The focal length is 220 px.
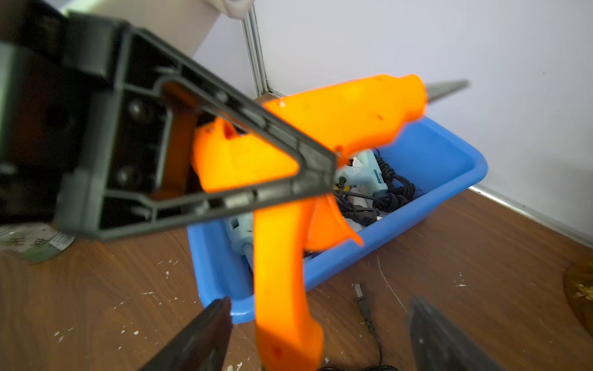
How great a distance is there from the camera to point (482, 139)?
14.59 inches

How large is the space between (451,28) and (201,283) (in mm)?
474

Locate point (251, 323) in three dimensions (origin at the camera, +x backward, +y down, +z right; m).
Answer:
(-0.306, 0.180, -0.062)

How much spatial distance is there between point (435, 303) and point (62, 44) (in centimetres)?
40.0

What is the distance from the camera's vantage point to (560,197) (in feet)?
1.080

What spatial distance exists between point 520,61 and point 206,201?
1.462ft

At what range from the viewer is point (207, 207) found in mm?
71

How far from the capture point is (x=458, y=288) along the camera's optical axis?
303 mm

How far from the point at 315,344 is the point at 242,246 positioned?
263mm

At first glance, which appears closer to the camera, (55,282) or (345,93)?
(345,93)

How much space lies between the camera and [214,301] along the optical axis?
3.34 inches

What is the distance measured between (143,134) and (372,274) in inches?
13.34

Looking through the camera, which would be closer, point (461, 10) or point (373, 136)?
point (373, 136)

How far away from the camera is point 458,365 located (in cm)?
6.0

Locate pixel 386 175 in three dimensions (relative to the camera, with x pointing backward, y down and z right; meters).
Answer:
(-0.405, -0.017, 0.174)

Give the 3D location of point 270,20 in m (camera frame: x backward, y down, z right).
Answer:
(-0.590, -0.408, -0.068)

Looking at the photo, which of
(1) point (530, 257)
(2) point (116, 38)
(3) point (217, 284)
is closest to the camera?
(2) point (116, 38)

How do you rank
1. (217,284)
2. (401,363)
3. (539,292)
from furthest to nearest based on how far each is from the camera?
(539,292) > (401,363) > (217,284)

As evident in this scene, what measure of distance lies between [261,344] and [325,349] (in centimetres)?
24.7

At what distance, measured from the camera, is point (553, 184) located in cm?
32.8

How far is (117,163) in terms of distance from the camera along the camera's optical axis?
0.067 meters

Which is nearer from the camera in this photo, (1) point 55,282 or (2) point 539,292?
(2) point 539,292

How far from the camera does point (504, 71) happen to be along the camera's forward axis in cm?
30.6
